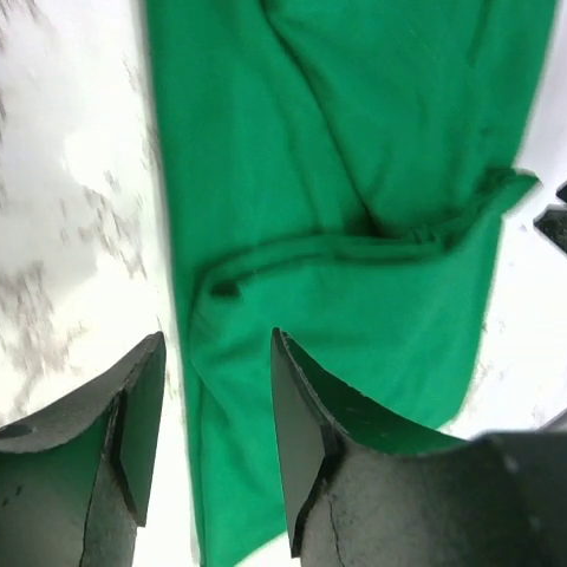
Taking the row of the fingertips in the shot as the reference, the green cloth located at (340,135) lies above it.
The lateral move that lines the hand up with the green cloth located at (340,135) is 5.1 centimetres to the right.
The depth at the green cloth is 18.9 centimetres.
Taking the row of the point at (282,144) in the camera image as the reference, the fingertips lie below it.
